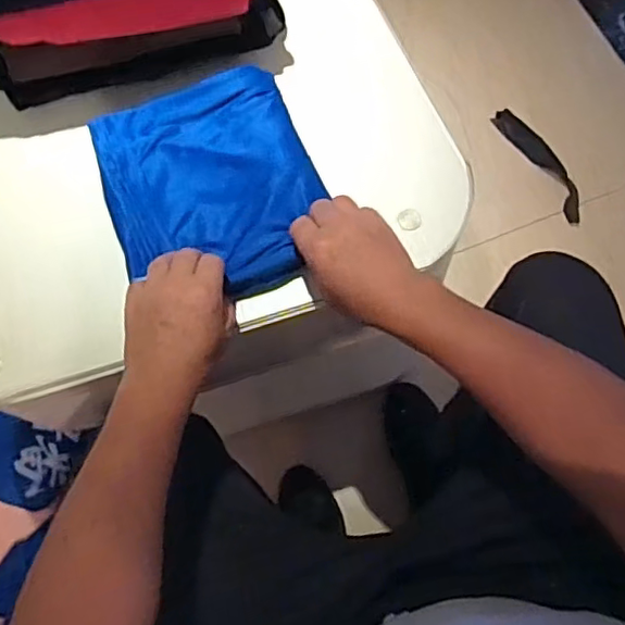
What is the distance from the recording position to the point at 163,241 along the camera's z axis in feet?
2.095

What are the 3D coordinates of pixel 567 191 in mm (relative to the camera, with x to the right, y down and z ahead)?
(525, -250, 1266)

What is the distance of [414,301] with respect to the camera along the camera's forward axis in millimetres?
519

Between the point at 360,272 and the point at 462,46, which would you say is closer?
the point at 360,272

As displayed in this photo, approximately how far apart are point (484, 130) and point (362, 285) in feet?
3.036

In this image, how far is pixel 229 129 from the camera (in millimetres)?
657

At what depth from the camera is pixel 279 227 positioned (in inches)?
24.85

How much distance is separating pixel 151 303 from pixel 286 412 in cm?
60.0

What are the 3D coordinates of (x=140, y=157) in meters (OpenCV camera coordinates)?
(-0.175, -0.161, 0.653)

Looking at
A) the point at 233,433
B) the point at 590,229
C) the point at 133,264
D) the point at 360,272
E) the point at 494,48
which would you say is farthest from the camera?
the point at 494,48

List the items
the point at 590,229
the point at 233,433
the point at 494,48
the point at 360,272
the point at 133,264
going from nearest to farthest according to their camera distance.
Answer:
1. the point at 360,272
2. the point at 133,264
3. the point at 233,433
4. the point at 590,229
5. the point at 494,48

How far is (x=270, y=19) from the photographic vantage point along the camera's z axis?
27.73 inches

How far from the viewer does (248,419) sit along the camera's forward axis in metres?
1.119

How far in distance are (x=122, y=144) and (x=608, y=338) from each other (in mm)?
545

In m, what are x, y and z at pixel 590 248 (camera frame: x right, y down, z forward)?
(0.559, -0.131, 1.244)

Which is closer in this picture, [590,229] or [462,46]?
[590,229]

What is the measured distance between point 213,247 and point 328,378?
19.94 inches

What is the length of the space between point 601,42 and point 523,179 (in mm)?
424

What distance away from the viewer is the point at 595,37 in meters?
1.377

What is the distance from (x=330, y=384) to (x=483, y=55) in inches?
34.26

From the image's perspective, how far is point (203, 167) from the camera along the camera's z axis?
65.3 cm

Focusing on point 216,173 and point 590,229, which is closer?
point 216,173

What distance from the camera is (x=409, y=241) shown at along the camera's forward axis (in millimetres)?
650
